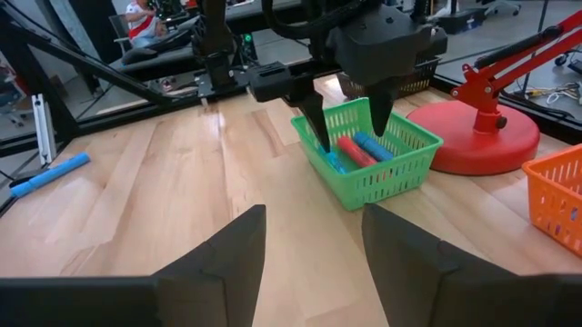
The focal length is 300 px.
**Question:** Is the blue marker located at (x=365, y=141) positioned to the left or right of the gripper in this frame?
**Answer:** right

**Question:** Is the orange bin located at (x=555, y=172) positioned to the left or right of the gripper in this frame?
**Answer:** right

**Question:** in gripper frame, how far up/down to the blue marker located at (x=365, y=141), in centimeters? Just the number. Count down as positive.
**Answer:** 4.6

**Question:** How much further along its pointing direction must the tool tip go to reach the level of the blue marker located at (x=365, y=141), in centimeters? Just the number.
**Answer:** 26.3

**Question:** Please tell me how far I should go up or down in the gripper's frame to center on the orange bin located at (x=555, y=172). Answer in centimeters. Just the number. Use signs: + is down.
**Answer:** 3.4

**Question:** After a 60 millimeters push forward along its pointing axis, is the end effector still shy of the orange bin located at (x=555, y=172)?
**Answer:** yes

